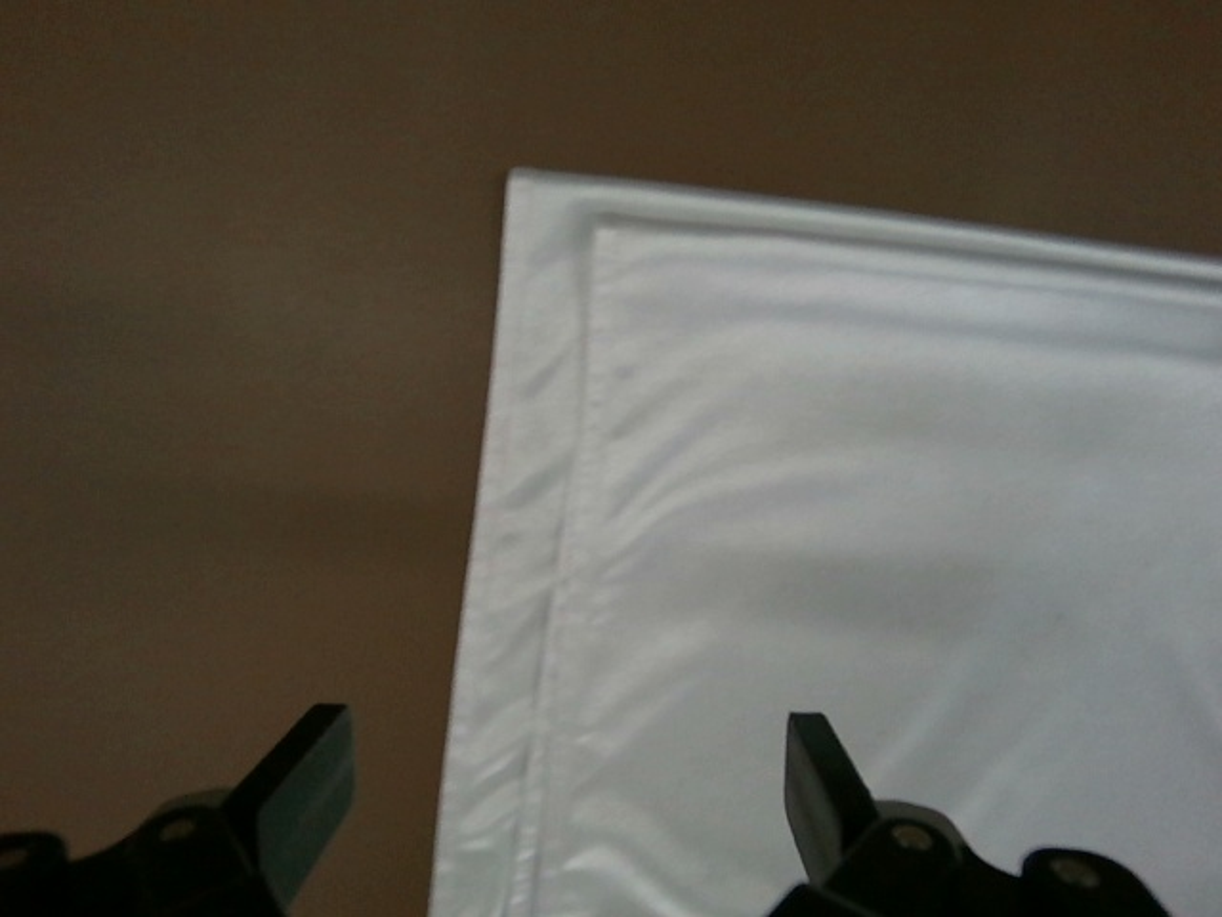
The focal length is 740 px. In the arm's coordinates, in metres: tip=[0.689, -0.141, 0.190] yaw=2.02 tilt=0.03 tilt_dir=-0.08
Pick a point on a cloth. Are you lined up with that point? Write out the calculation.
Cloth: pixel (871, 469)
Where the gripper would land: (601, 553)
Gap right in the picture ≈ 0.127 m
Gap up in the picture ≈ 0.038 m
Picture right, in the arm's axes = (cos(yaw), sin(yaw)) = (cos(2.02), sin(2.02)) = (-0.434, 0.901)
Picture up, in the arm's axes = (-sin(yaw), cos(yaw)) = (-0.901, -0.434)
Move = gap right × picture right + gap up × picture up = 0.127 × (-0.434, 0.901) + 0.038 × (-0.901, -0.434) = (-0.089, 0.098) m
Target = tip + move = (0.689, -0.141) + (-0.089, 0.098) = (0.600, -0.043) m
Distance to move = √((-0.089)² + 0.098²) = 0.132 m
Lined up (within 0.02 m)? 0.132 ≥ 0.02, so no
